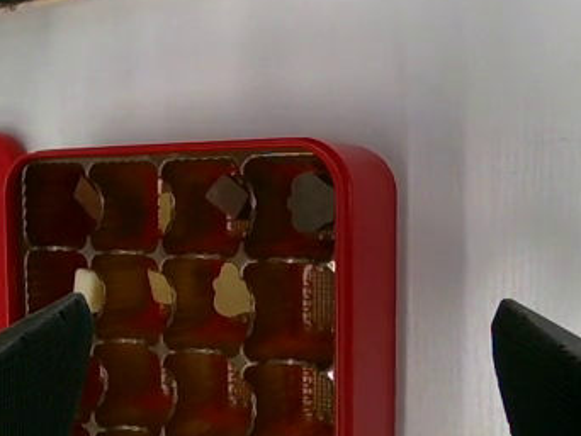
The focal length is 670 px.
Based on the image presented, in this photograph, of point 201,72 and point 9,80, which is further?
point 9,80

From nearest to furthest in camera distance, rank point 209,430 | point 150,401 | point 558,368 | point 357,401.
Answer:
1. point 558,368
2. point 357,401
3. point 209,430
4. point 150,401

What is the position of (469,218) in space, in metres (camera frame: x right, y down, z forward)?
(0.076, 0.000, 0.280)

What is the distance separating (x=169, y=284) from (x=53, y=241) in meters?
0.07

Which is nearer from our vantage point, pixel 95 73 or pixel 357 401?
pixel 357 401

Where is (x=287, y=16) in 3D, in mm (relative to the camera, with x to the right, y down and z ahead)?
(-1, -96, 317)

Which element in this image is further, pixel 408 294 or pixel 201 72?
pixel 201 72

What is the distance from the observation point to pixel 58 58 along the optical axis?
1.271 feet

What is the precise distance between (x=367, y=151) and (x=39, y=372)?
194 millimetres

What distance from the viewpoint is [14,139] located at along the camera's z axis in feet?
1.34

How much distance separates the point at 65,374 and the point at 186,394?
0.595 feet

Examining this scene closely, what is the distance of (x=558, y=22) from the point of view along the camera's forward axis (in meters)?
0.26

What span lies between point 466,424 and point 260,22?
0.21m

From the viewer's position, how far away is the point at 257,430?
0.933 ft

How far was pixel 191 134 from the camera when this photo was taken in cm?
34.6

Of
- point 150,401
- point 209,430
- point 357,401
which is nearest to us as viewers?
point 357,401

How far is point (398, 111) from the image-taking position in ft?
0.96

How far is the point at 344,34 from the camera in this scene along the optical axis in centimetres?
30.4

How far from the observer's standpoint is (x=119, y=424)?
317 mm

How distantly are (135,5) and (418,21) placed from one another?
0.16 meters

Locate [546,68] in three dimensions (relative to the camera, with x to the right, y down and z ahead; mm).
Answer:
(102, -60, 264)

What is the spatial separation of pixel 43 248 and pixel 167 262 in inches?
2.96

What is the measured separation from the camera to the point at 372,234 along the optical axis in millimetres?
268
